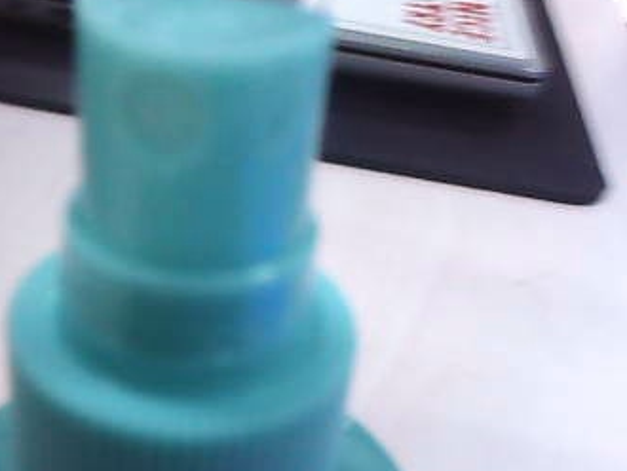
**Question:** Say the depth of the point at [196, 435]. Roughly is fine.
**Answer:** Approximately 7 centimeters.

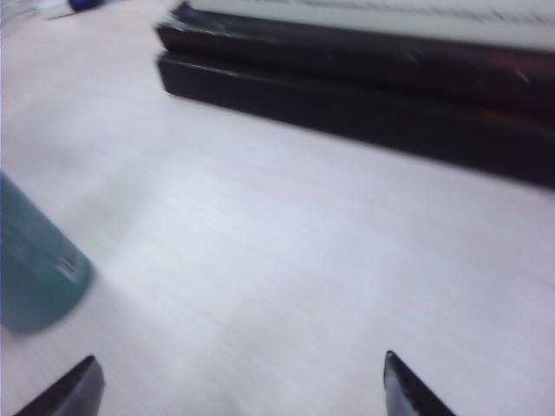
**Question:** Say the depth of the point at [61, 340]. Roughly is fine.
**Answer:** Approximately 18 centimeters.

